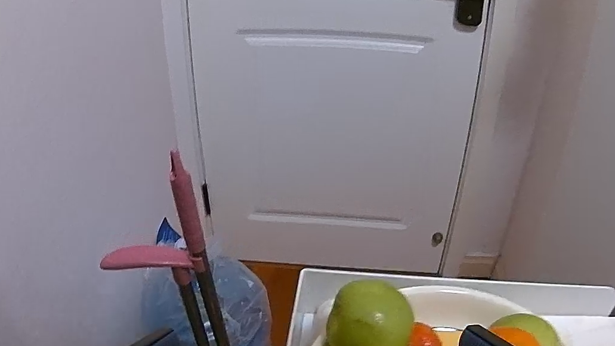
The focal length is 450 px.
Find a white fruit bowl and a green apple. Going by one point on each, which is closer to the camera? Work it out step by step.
White fruit bowl: pixel (436, 305), depth ≈ 31.6 cm
Green apple: pixel (370, 321), depth ≈ 24.1 cm
Depths: 24.1 < 31.6
Closer to the camera: green apple
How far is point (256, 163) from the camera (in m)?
1.271
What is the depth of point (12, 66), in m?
0.509
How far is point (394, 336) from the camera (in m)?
0.242
